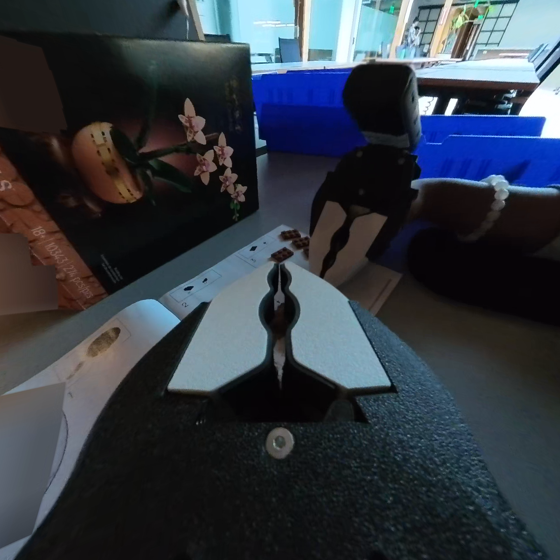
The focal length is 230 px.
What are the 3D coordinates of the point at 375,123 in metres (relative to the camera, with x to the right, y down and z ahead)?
(0.073, -0.118, 0.178)

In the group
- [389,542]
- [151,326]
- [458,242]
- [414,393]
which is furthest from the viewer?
[458,242]

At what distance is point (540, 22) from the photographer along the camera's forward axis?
3.709 meters

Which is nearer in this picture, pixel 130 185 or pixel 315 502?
pixel 315 502

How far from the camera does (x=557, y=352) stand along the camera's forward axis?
0.199 meters

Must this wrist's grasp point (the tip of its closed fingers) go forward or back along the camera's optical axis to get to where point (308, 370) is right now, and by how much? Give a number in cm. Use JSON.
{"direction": "back", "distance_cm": 7.5}

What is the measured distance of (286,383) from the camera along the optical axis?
6.94 inches

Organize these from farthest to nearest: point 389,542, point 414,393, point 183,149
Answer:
point 183,149 > point 414,393 > point 389,542

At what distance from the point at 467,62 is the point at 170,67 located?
316.7 centimetres

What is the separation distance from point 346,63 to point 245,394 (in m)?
5.500

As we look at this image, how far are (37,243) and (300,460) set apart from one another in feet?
0.788

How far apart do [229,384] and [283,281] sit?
62mm

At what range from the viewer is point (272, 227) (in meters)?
0.342

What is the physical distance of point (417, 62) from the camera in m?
4.220

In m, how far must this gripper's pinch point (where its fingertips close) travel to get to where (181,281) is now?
0.157

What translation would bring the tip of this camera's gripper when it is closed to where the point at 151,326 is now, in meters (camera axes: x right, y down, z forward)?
(-0.111, 0.049, 0.058)

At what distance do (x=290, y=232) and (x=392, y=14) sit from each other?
23.402ft

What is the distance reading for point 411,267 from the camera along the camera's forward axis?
0.273 metres

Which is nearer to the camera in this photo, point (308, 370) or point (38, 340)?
point (308, 370)

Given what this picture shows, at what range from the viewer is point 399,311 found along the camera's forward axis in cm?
23.0

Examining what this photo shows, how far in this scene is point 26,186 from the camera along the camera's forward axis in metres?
0.162

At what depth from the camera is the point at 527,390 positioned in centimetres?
17.6

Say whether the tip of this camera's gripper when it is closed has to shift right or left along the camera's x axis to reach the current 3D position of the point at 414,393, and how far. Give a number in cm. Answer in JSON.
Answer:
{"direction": "right", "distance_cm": 3.5}

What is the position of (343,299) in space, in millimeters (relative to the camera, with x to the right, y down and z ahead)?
(26, 8, 97)

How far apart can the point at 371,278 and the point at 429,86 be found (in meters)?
1.649

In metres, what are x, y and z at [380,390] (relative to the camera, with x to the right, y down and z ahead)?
(0.027, 0.030, 0.064)

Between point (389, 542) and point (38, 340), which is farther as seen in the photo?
point (38, 340)
